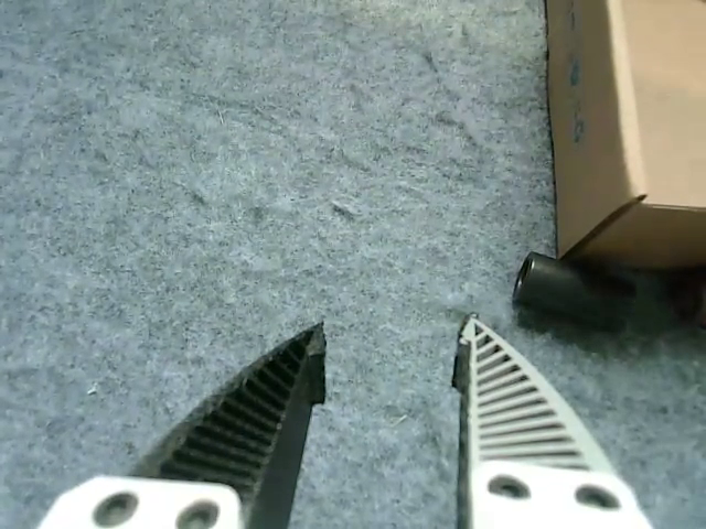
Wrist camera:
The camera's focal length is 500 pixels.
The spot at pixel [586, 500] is 87 millimetres above the floor.
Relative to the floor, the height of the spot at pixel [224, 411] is 72 millimetres.
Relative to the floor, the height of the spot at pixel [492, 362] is 58 millimetres.
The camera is 172 millimetres above the floor.
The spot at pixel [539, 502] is 88 millimetres above the floor.
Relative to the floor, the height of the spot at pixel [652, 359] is 0 millimetres.
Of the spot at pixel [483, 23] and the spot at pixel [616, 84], the spot at pixel [616, 84] is higher.
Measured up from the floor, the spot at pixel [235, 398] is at 68 millimetres.
